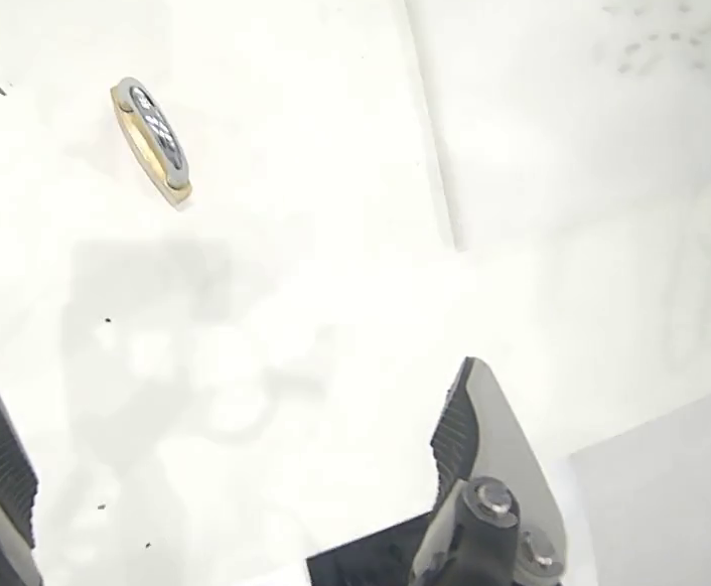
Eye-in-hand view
is the camera less than 5 inches away from the small brass padlock at (151, 140)
(Y/N) N.
is the camera less than 5.8 inches away from the point at (596, 318)
(Y/N) N.
is the camera less than 4.3 inches away from the point at (295, 231)
(Y/N) N.
is the camera less than 20 inches away from the point at (581, 214)
(Y/N) Y.
